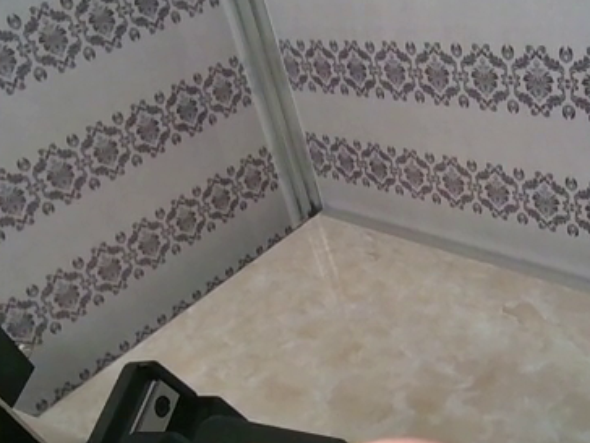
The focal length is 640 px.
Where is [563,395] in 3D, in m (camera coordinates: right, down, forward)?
(0.231, 0.149, 0.526)

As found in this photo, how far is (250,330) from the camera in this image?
73.2cm

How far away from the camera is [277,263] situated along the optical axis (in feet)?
2.756

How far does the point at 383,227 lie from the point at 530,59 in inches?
12.96

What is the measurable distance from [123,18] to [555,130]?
1.614 ft

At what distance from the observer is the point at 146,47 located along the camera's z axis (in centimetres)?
78.0

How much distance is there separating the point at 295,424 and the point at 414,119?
37.3cm

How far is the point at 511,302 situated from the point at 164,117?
1.547 ft

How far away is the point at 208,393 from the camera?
0.660 metres

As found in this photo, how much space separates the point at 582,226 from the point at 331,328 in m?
0.286

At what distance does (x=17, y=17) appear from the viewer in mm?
682

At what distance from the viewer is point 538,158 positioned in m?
0.642

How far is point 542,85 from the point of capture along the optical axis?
0.600 meters

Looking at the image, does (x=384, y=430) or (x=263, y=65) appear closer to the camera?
(x=384, y=430)

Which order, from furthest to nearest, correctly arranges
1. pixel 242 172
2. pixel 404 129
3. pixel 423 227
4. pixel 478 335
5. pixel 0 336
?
pixel 242 172 > pixel 423 227 > pixel 404 129 > pixel 478 335 > pixel 0 336

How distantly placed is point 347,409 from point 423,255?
0.246 metres

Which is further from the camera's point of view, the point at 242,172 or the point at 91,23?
the point at 242,172

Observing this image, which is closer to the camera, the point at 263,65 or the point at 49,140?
the point at 49,140

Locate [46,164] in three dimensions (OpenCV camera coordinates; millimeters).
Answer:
(-275, -62, 731)

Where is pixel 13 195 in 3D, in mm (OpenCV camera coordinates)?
(-305, -27, 716)

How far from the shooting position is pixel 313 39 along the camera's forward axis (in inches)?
31.80

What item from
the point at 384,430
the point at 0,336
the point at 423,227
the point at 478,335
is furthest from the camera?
the point at 423,227

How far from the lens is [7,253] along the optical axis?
722 millimetres
